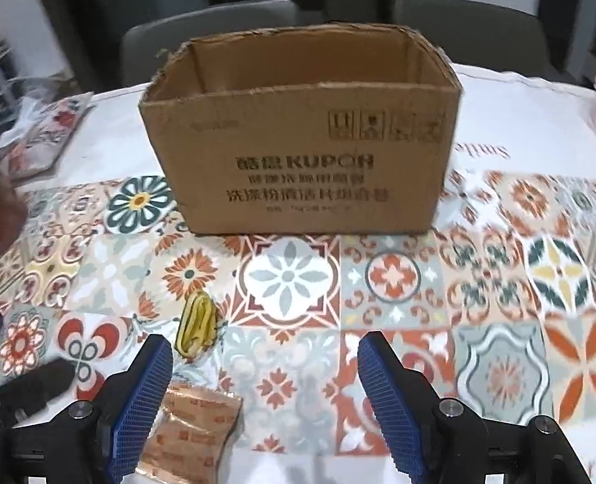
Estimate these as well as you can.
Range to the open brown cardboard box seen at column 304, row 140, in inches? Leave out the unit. 9.5
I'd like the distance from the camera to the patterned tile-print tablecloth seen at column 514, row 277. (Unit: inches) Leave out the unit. 11.1
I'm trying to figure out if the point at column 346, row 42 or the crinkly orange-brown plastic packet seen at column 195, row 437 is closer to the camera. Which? crinkly orange-brown plastic packet seen at column 195, row 437
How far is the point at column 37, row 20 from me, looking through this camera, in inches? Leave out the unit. 41.3
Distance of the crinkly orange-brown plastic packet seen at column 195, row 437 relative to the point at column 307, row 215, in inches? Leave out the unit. 7.8
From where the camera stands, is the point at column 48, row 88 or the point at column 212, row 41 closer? point at column 212, row 41
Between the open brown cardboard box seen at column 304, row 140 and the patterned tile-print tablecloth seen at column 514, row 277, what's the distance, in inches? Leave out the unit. 8.9
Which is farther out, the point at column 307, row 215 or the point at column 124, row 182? point at column 124, row 182
